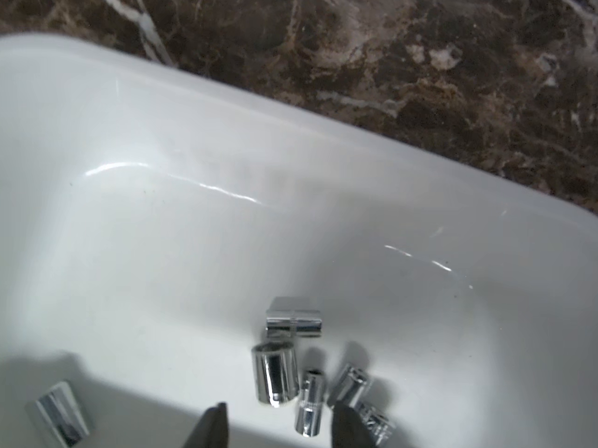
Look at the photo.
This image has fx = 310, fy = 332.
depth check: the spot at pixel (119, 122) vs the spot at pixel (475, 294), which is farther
The spot at pixel (475, 294)
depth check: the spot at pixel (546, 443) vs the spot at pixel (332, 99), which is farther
The spot at pixel (332, 99)
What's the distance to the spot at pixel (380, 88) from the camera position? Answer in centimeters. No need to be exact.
17 cm
